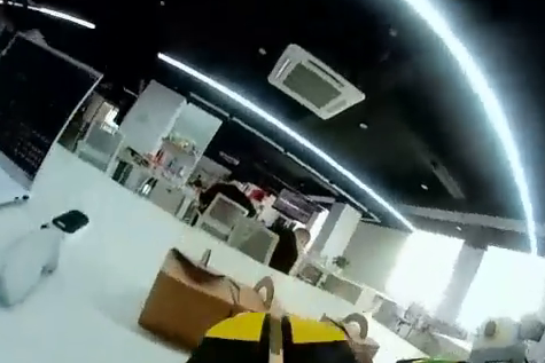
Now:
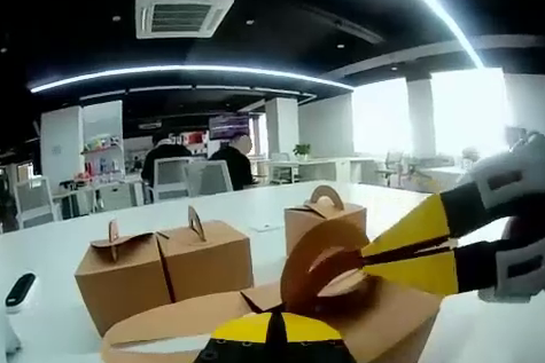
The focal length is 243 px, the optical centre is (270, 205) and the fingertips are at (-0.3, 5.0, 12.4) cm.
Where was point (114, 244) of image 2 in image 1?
[205, 270]
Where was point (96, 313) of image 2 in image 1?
[151, 307]
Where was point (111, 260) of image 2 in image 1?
[193, 278]
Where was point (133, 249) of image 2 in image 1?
[211, 281]
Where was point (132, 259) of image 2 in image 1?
[212, 289]
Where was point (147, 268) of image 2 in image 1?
[220, 304]
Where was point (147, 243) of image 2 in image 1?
[221, 282]
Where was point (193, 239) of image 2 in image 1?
[258, 303]
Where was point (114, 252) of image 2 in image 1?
[197, 273]
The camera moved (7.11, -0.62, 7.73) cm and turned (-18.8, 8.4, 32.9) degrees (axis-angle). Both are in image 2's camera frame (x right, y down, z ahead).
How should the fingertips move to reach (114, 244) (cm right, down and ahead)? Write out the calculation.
Match in image 1: (205, 270)
Lens distortion: too large to triangulate
Estimated depth ≈ 20.8 cm
Right of the camera ≈ -16.0 cm
Down from the camera ≈ 4.0 cm
Offset = (right, down, depth) − fingertips = (-16.0, 4.0, 20.8) − (-0.3, 5.0, 12.4) = (-15.7, -1.0, 8.4) cm
Between the fingers? no
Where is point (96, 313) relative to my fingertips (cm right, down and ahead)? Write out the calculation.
Match in image 1: (151, 307)
Lens distortion: too large to triangulate
Estimated depth ≈ 18.5 cm
Right of the camera ≈ -18.0 cm
Down from the camera ≈ 11.2 cm
Offset = (right, down, depth) − fingertips = (-18.0, 11.2, 18.5) − (-0.3, 5.0, 12.4) = (-17.7, 6.2, 6.1) cm
Between the fingers? no
